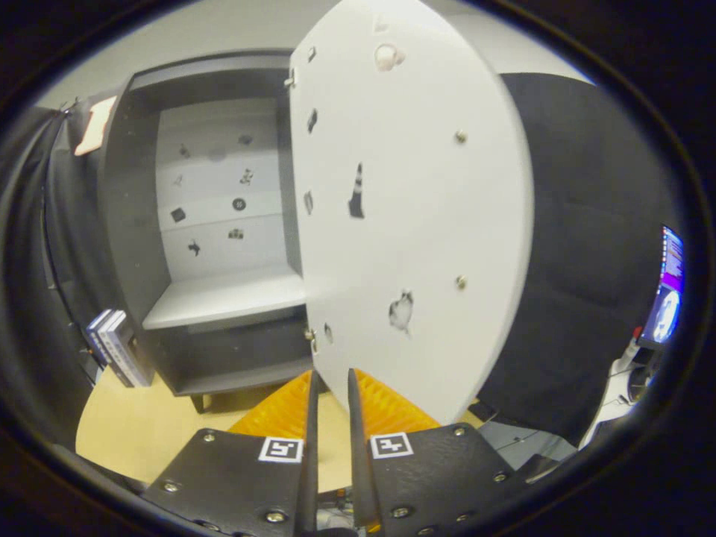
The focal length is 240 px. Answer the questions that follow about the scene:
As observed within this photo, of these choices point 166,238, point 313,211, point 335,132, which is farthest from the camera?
point 166,238

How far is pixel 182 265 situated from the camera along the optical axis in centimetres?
56.4

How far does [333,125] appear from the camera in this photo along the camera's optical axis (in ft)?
0.835

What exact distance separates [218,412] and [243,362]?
0.176m

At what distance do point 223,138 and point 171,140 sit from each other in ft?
0.549

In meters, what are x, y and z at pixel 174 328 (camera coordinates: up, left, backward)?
(-0.170, 0.453, -0.468)

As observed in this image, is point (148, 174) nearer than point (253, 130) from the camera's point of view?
Yes

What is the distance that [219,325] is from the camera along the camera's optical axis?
2.045ft

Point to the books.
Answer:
(115,346)

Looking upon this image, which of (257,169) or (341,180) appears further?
(257,169)

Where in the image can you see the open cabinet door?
[415,224]

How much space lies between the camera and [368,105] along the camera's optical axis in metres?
0.195

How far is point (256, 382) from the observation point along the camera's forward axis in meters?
0.428

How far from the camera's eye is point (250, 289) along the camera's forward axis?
19.57 inches

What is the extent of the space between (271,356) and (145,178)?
618mm

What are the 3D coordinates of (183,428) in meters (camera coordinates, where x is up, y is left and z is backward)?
(-0.427, 0.391, -0.333)

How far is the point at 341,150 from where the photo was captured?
25.4cm

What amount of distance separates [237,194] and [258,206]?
0.076 metres

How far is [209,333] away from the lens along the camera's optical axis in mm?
589
